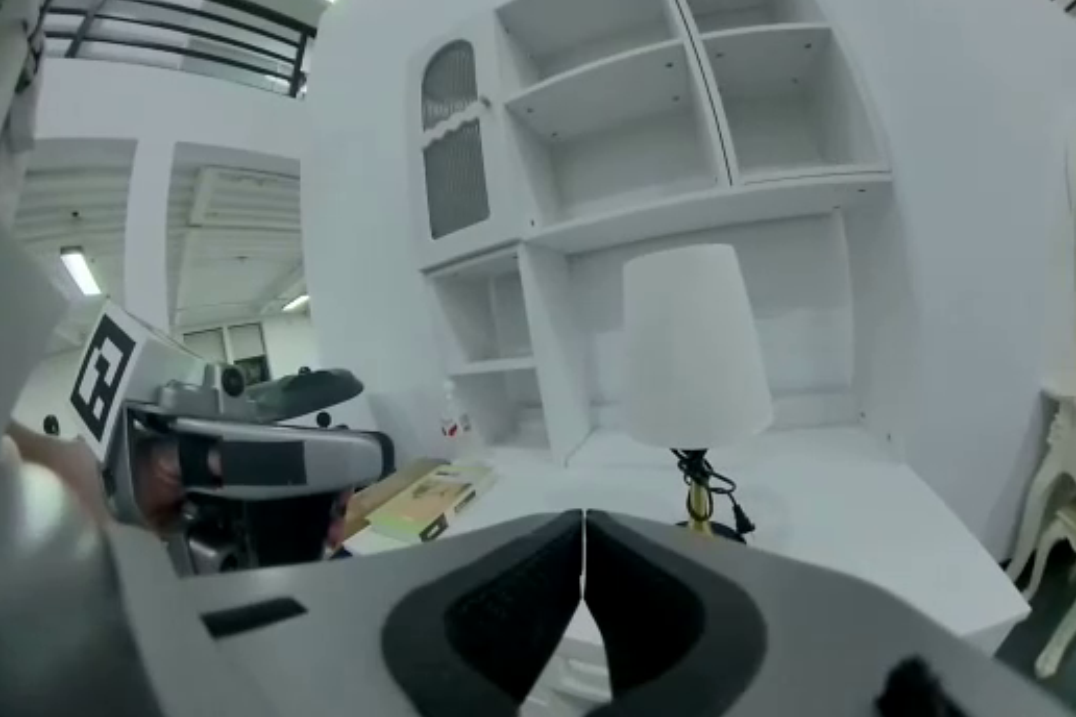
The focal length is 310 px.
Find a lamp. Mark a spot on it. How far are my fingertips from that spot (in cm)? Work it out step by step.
Where the fingertips would meet: at (561, 503), depth ≈ 10.7 cm
Lamp: at (693, 342), depth ≈ 26.2 cm
Ahead = object depth - fingertip depth = 26.2 - 10.7 = 15.5 cm
Right of the fingertips ≈ 10.3 cm
Down from the fingertips ≈ -6.4 cm
Distance = √(ahead² + right² + down²) = √(15.5² + 10.3² + (-6.4)²) = 19.7 cm
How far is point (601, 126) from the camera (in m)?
0.730
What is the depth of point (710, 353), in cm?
25.8
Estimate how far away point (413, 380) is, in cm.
115.9
